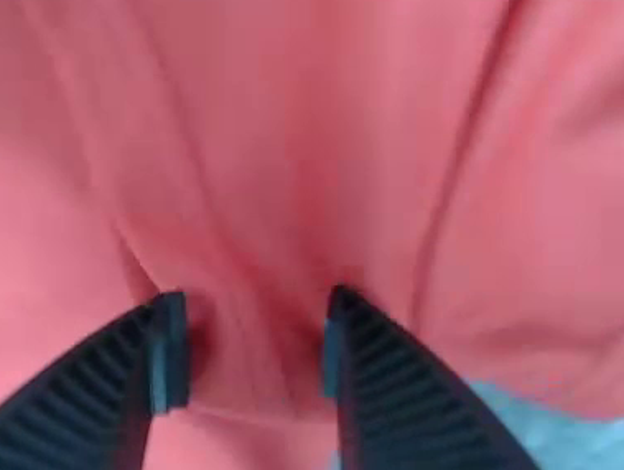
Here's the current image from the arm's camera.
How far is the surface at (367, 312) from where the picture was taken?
I'd estimate 12.9 cm.

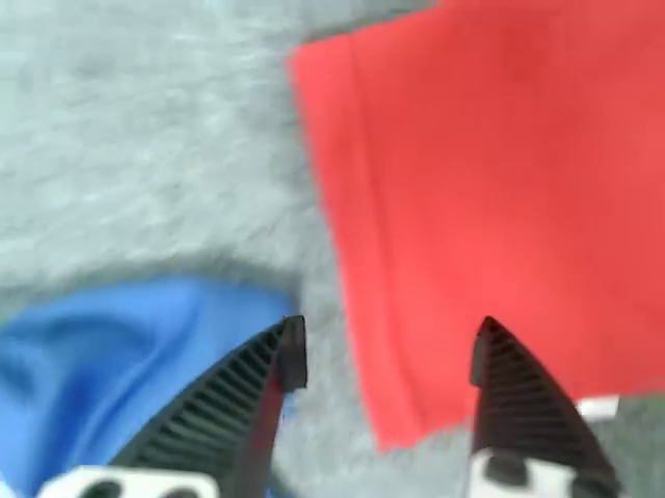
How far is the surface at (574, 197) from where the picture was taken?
I'd estimate 17.0 cm.

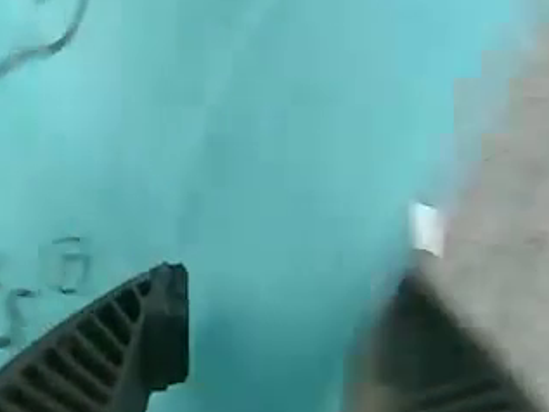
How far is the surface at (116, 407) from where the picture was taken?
I'd estimate 10.2 cm.

